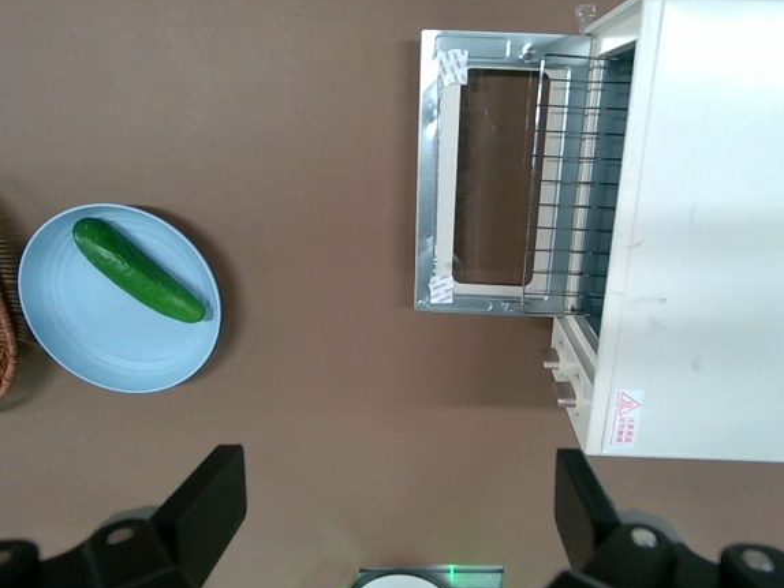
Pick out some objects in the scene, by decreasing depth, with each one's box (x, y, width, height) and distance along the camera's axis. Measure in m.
1. light blue plate: [19, 203, 202, 190], 0.620 m
2. brown wicker basket: [0, 284, 18, 114], 0.603 m
3. green cucumber: [72, 217, 134, 106], 0.561 m

